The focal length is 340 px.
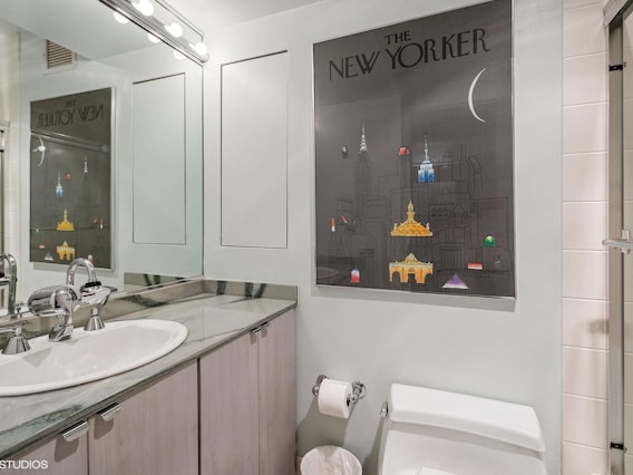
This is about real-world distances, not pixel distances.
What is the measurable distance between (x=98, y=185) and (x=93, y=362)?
75 centimetres

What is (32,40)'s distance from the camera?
1182 millimetres

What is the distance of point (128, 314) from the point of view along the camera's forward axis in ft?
4.61

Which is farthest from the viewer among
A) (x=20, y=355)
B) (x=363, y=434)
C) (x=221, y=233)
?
(x=221, y=233)

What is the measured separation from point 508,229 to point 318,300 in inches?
32.6

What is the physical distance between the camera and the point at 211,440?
1049mm

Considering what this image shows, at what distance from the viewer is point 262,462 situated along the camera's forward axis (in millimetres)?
1309

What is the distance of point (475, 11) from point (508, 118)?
429mm

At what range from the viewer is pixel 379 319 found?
146cm

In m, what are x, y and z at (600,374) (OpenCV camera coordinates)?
(0.98, 0.47, 1.19)

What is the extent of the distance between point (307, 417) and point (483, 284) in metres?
0.98

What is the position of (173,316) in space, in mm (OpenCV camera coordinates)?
(-584, 320, 1379)

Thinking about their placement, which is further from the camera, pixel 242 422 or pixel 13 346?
pixel 242 422

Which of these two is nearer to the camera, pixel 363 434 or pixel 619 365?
pixel 619 365

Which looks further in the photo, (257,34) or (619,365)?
(257,34)

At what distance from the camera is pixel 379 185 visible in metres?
1.44

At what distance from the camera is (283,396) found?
1.48 m

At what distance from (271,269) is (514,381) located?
1096mm

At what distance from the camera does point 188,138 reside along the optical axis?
1.80m

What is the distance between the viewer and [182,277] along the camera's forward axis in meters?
1.74

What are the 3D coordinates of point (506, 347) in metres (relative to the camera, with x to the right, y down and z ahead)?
(0.71, 0.41, 1.29)

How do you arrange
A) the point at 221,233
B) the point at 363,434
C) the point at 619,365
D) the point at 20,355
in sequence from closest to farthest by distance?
the point at 20,355
the point at 619,365
the point at 363,434
the point at 221,233

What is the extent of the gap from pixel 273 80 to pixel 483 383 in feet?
5.21
